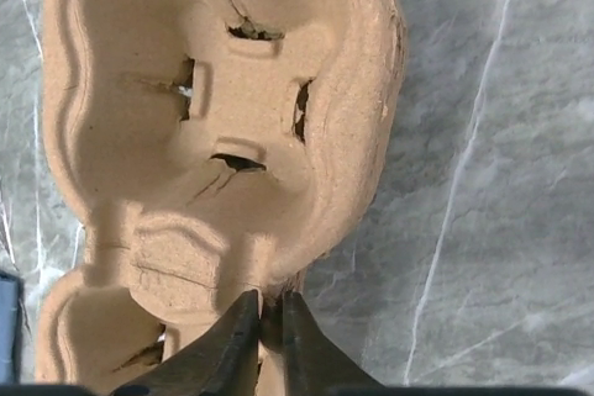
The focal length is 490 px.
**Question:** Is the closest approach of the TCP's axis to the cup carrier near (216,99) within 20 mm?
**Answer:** no

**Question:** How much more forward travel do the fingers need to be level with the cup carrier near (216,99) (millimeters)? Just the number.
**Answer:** 72

